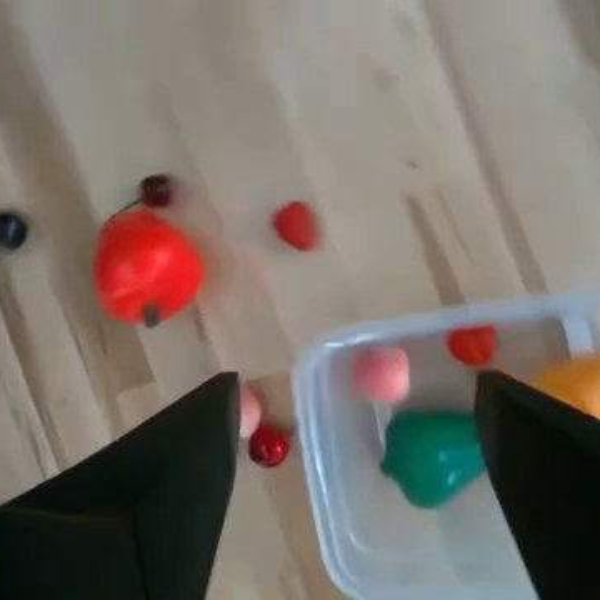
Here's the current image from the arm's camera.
If a plate must go to the right of both the pink fruit at <382, 367> and the red cherry at <267, 442> in the image, which one must it go beside, the pink fruit at <382, 367> or the red cherry at <267, 442>? Format: JSON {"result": "the pink fruit"}
Looking from the camera, where would a wedge on the pink fruit at <382, 367> stop it from drifting sideways into the red cherry at <267, 442>, right or left? Format: JSON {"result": "left"}
